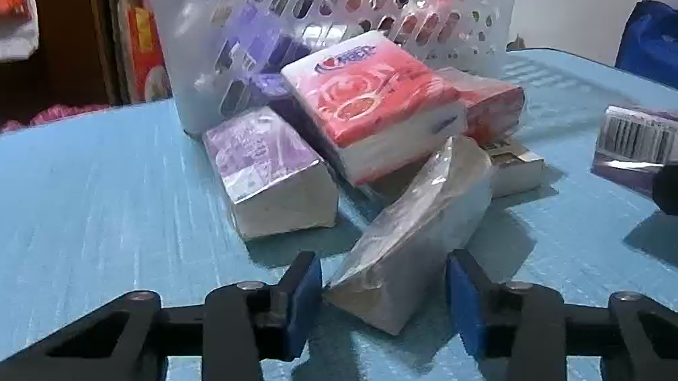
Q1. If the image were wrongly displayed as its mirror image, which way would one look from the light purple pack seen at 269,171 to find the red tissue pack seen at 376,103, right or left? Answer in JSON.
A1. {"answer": "left"}

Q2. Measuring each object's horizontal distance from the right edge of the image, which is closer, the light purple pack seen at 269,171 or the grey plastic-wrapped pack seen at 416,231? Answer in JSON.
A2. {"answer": "the grey plastic-wrapped pack"}

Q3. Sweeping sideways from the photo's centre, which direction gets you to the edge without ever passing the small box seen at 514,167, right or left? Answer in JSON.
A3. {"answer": "left"}

